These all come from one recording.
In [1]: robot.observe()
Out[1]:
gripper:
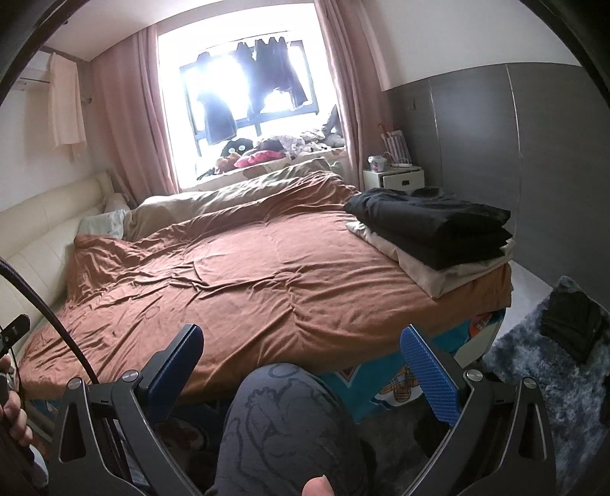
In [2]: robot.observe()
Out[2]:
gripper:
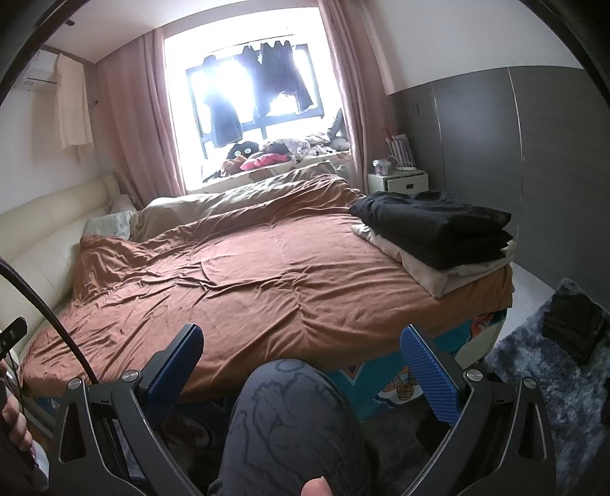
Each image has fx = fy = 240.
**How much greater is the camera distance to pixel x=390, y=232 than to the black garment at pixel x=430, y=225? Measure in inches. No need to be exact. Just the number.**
4

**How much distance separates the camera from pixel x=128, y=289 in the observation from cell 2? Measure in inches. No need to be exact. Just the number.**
24

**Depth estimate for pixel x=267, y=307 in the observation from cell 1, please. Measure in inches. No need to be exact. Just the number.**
17

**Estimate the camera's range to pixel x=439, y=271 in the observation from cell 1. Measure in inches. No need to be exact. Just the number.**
14

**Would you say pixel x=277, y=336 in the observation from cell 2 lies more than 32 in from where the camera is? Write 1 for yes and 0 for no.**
0

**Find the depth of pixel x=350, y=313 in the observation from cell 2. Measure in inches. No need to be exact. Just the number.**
15

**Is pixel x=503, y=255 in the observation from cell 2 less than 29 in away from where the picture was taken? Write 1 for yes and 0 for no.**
1

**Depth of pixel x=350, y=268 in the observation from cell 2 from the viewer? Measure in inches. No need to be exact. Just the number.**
20

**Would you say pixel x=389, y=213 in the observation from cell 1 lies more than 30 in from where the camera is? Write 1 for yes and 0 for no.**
0

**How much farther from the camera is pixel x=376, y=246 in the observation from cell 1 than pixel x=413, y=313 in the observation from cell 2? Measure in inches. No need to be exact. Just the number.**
6

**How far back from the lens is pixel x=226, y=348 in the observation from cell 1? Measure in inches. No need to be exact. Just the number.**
13

